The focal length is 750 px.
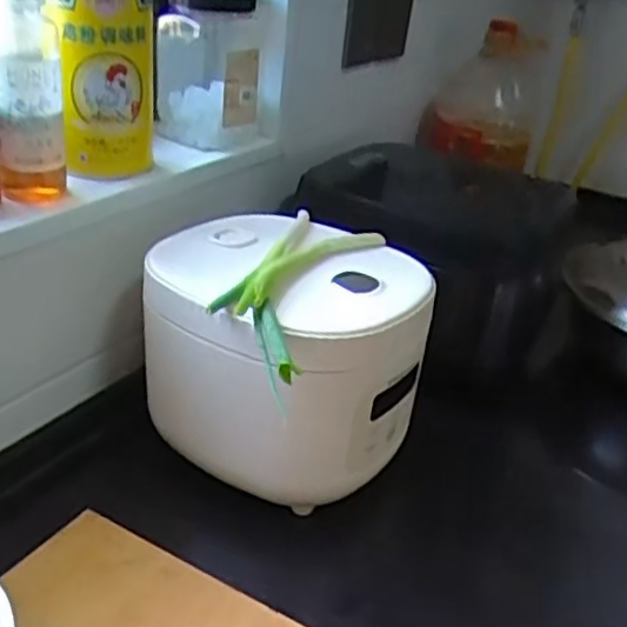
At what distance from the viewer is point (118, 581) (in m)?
0.55

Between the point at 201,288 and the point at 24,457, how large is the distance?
23.1cm

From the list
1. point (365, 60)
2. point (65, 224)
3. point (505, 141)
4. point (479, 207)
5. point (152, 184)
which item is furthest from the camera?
point (505, 141)

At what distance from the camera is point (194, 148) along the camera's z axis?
85.7 centimetres

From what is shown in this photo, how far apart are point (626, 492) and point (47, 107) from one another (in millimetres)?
751

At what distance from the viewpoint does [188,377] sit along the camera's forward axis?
625 mm

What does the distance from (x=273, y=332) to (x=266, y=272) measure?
0.08m

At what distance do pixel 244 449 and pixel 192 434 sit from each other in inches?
2.29

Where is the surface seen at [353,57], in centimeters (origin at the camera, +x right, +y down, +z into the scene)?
(5.4, -34.8, 104.6)

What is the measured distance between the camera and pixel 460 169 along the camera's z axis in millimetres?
950

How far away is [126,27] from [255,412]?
0.36 metres

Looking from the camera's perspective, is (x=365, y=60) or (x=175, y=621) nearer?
(x=175, y=621)

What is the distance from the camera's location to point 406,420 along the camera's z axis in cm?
65.2

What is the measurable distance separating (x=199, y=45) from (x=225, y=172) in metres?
0.14

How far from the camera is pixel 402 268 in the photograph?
2.147 feet

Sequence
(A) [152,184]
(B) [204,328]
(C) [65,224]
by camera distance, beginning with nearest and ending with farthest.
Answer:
(B) [204,328] → (C) [65,224] → (A) [152,184]

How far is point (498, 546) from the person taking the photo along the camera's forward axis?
0.84 metres

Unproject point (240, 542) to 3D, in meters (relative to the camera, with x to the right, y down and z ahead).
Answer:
(-0.073, 0.231, 0.746)

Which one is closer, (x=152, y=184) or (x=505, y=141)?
(x=152, y=184)

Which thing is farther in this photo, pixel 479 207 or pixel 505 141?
pixel 505 141

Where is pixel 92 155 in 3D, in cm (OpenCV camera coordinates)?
(-21.1, -15.0, 71.8)

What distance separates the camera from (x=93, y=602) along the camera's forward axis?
53.6 centimetres

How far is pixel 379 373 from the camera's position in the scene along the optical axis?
1.921ft
